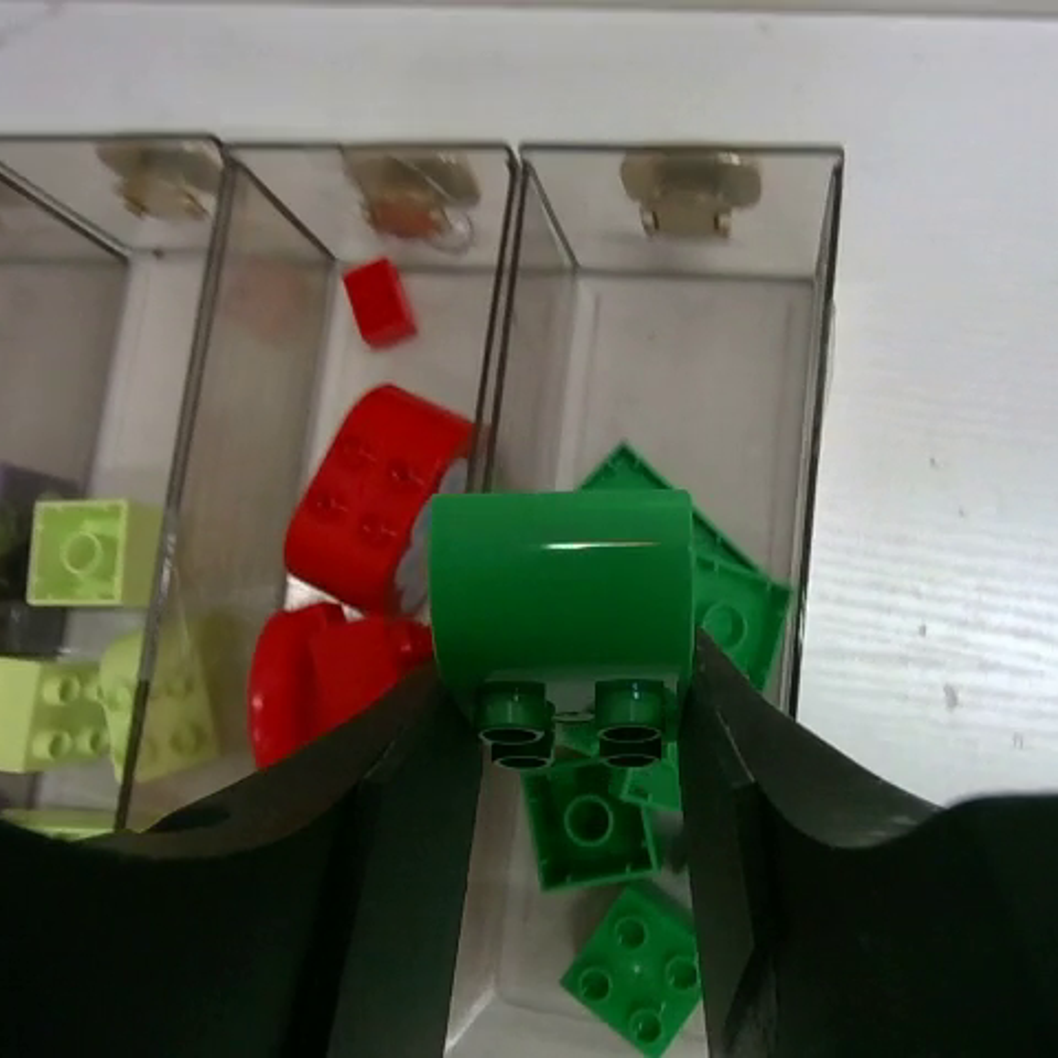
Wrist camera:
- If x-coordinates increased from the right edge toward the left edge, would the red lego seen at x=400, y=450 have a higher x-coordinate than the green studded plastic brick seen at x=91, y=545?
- no
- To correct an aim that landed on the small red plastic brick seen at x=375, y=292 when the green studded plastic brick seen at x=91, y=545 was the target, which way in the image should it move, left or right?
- left
